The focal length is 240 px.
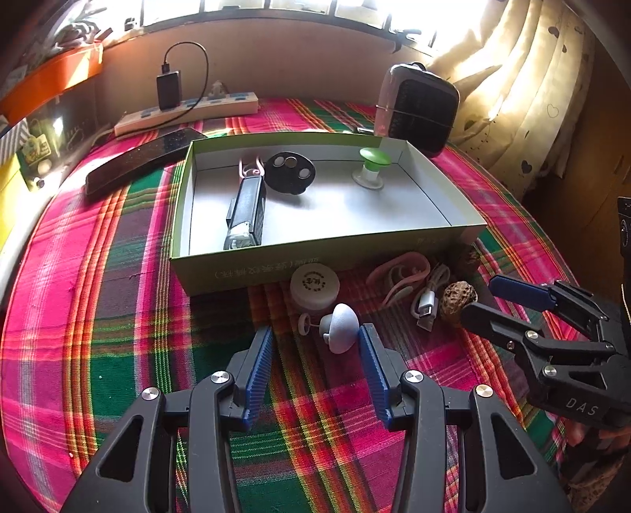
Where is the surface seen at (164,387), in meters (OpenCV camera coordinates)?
(-0.079, 0.062, 0.098)

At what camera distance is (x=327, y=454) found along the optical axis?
9.2cm

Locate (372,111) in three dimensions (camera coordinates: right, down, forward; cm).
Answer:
(13.0, -35.7, 45.8)

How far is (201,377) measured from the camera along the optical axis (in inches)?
4.16

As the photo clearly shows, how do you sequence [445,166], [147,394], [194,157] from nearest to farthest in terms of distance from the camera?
[147,394], [194,157], [445,166]

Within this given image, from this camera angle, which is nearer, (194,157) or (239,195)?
(239,195)

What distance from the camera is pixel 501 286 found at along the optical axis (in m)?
0.145

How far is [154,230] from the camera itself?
15.8 centimetres

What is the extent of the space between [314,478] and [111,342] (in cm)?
13.5

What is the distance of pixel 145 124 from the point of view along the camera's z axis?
26.5 centimetres

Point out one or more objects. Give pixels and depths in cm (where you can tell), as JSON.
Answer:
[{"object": "pink strap", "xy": [398, 276], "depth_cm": 15.0}, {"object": "black disc", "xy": [290, 171], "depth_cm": 19.3}, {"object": "white jar", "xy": [315, 285], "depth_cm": 12.8}, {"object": "black light", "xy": [245, 213], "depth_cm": 13.9}, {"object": "dark phone", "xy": [138, 163], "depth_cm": 19.4}, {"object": "USB cable", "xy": [427, 308]}]

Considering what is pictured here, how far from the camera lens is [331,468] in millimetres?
88

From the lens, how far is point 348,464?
90mm

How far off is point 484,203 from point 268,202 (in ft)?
0.957

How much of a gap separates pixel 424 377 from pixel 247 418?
2.45 inches

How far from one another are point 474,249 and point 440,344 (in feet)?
0.280

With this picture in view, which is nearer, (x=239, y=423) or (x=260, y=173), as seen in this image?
(x=239, y=423)

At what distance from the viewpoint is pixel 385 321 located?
143mm
